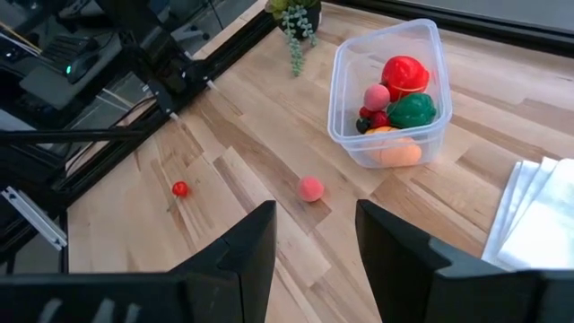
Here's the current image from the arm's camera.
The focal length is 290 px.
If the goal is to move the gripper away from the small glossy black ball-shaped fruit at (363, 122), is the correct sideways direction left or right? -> left
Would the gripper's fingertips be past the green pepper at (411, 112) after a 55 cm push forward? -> yes
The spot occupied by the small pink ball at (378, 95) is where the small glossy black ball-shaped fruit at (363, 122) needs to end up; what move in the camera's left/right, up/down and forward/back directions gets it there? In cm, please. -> right by 1.4 cm, then up by 3.2 cm, then back by 1.6 cm
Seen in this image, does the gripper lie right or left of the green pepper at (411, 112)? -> left
